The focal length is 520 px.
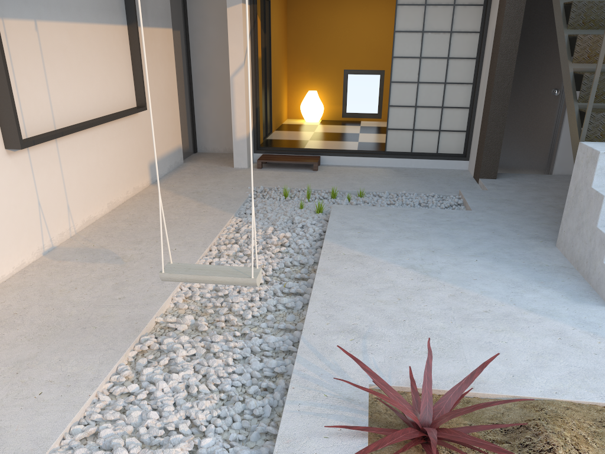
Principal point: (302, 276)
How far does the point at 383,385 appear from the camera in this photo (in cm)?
202

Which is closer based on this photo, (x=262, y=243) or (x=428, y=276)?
(x=428, y=276)

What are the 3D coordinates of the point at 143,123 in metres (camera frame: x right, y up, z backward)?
(-1.55, 1.49, -5.09)

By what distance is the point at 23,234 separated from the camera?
339 centimetres

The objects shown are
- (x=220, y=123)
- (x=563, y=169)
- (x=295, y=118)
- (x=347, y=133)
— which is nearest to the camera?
(x=563, y=169)

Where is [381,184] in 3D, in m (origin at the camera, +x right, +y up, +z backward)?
(0.83, 0.96, -5.45)

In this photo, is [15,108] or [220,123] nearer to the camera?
[15,108]

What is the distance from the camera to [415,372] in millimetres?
2285

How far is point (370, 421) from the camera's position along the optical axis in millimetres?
2026

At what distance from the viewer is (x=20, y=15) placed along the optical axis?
3204 mm

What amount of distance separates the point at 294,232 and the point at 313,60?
5.33 metres

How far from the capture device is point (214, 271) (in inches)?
96.1

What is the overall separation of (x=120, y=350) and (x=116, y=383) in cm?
21

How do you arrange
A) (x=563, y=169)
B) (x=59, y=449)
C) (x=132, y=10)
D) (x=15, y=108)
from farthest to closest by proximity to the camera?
(x=563, y=169) > (x=132, y=10) > (x=15, y=108) > (x=59, y=449)

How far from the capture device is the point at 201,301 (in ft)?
10.2

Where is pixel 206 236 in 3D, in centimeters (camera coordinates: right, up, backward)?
(-73, 31, -399)

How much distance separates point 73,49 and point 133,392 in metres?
2.78

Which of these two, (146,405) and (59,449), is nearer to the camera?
(59,449)

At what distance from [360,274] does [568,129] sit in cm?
365

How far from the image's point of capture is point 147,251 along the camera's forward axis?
12.1ft

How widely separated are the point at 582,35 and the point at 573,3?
0.32 metres

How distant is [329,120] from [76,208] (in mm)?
5598

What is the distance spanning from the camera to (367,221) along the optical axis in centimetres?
417
